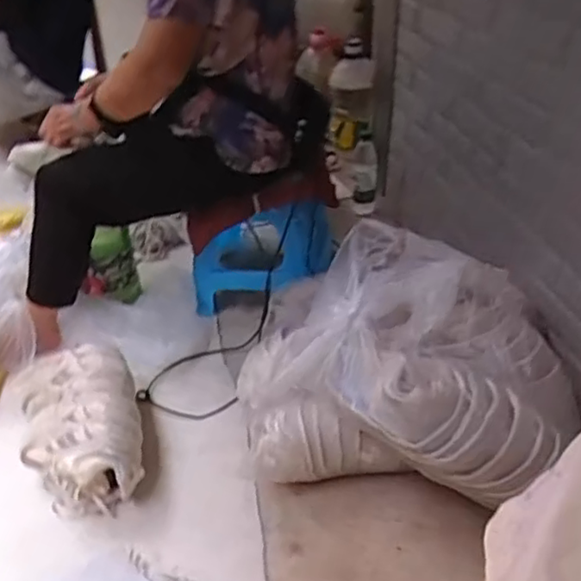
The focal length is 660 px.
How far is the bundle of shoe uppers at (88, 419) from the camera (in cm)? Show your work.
Edge pixels: (83, 343), (82, 515)
Real span ~ 30.3 cm
Span in the image = sqrt((83 - 82)**2 + (515 - 343)**2) = 172 px
Depth = focal length * real span / span in the image = 660 * 30.3 / 172 = 116.3 cm
